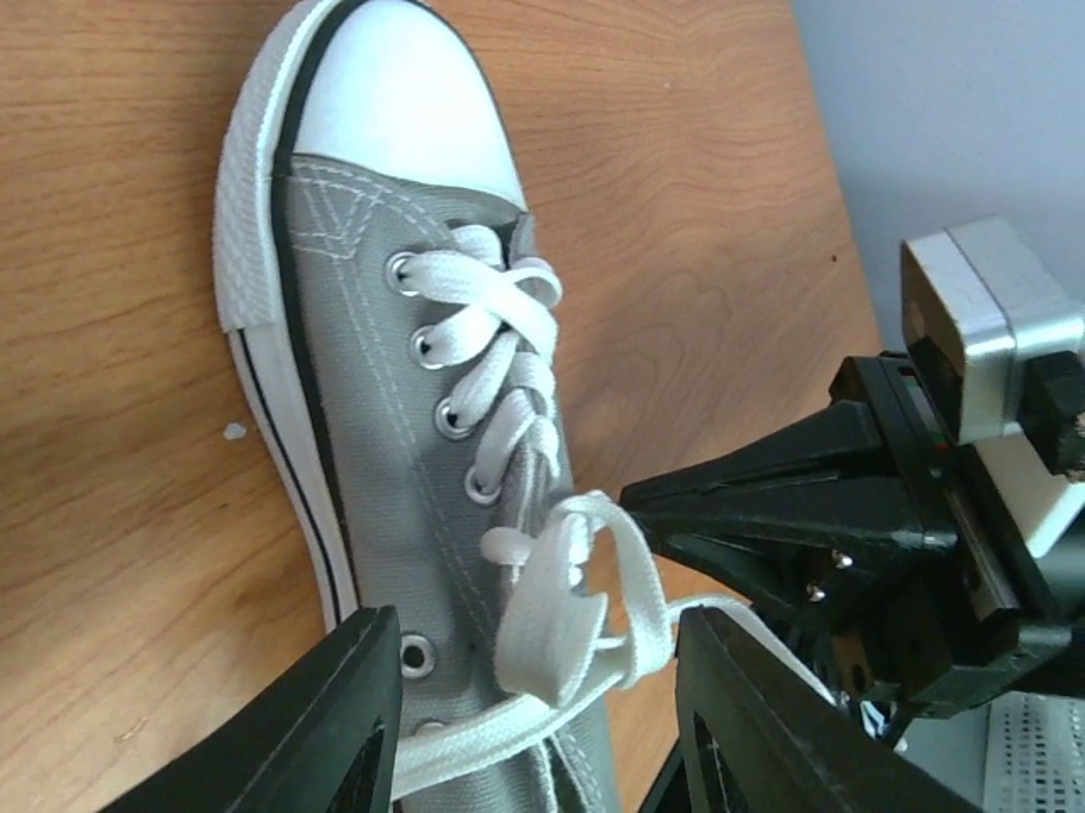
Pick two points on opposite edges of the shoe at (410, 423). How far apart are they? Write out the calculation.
Real size: about 6.7 cm
Edge pixels: (280, 473), (551, 371)
Size in pixels = sqrt((551 - 280)^2 + (473 - 371)^2) = 290 px
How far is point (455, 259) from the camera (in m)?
0.14
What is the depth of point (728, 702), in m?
0.07
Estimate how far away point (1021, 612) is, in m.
0.16
